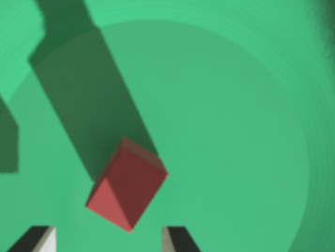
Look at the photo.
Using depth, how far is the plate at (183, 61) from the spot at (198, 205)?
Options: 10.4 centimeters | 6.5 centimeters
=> 6.5 centimeters
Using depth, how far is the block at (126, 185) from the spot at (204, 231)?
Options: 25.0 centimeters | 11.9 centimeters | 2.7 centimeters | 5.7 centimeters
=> 5.7 centimeters
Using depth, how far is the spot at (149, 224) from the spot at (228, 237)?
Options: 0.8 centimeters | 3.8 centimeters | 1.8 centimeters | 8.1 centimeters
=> 3.8 centimeters
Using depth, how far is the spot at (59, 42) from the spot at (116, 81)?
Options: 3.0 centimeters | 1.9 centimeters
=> 3.0 centimeters
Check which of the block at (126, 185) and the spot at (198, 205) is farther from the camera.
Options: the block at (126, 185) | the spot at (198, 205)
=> the spot at (198, 205)
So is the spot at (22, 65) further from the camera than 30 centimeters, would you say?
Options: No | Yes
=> No
